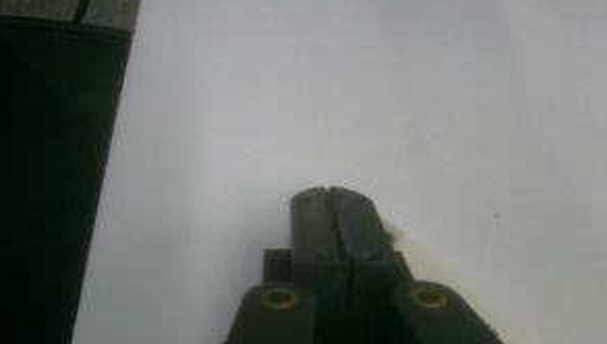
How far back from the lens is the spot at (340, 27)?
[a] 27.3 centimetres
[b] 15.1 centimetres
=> [b]
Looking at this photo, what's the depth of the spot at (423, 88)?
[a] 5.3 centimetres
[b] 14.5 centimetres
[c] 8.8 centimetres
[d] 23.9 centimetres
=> [b]
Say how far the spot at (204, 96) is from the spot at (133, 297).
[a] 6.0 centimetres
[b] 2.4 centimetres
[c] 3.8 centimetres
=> [a]
